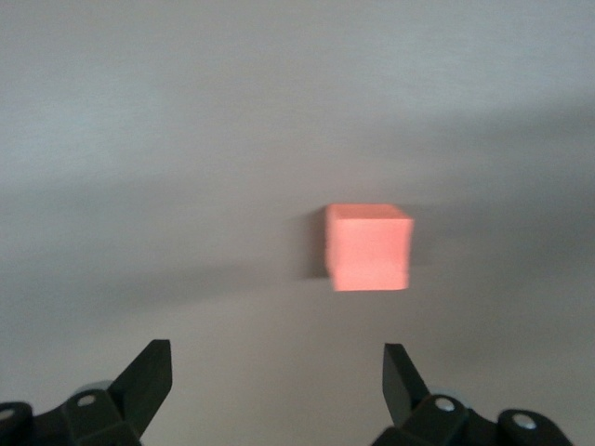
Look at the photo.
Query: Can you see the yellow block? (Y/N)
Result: N
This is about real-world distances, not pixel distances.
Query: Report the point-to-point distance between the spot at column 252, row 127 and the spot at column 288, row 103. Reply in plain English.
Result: distance from the spot at column 252, row 127 to the spot at column 288, row 103 is roughly 3.8 cm
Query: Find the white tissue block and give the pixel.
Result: I can't spot any white tissue block.
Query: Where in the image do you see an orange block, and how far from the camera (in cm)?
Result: column 368, row 246, 29.3 cm
